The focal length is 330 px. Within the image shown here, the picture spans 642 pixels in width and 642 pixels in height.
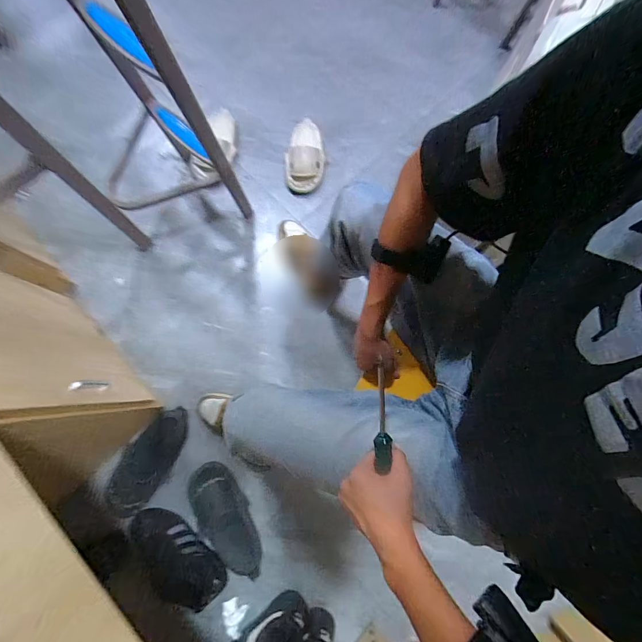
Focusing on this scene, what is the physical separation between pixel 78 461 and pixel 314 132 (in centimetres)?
118.8

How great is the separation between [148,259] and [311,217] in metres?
0.537

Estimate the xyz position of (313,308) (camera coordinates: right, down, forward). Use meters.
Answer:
(-0.025, -0.044, 1.014)

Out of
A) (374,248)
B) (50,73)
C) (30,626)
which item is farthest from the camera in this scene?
(50,73)

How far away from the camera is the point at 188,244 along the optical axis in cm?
104.6

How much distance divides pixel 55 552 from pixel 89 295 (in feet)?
2.784

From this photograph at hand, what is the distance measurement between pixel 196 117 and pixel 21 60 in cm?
123.9

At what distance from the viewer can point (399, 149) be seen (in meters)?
1.178

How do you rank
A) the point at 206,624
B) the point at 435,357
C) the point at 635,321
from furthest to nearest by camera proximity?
the point at 206,624, the point at 435,357, the point at 635,321

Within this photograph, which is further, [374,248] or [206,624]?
[206,624]

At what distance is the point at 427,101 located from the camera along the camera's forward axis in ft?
3.793

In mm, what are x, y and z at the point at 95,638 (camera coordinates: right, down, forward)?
(-219, 306, 330)

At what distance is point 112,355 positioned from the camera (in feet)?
2.773

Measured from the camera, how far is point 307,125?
1084 millimetres

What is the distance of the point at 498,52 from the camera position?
1.148 meters

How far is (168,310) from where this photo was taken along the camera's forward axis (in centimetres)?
101.0

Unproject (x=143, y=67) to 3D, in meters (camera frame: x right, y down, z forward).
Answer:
(-0.330, -0.475, 0.578)

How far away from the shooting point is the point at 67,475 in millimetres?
830

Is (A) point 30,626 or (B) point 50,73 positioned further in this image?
(B) point 50,73

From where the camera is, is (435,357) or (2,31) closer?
(435,357)

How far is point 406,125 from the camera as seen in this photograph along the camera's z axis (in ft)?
3.811

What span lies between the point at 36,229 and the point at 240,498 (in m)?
0.996

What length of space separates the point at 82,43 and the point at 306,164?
3.015 ft
